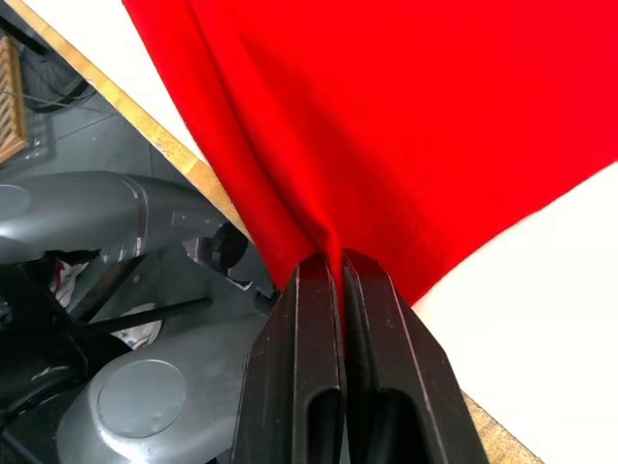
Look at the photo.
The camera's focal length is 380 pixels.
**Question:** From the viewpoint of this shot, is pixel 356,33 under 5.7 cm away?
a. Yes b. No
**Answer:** b. No

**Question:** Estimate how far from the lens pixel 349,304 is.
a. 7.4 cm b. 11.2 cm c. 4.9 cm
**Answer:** a. 7.4 cm

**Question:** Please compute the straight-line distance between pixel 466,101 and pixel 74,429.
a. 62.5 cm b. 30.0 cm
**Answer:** b. 30.0 cm

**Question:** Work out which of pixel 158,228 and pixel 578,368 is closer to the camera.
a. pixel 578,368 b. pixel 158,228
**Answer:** a. pixel 578,368

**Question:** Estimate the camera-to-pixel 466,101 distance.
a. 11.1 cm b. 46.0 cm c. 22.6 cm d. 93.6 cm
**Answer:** a. 11.1 cm

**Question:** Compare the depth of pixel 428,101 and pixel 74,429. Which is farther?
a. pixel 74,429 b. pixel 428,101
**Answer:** a. pixel 74,429

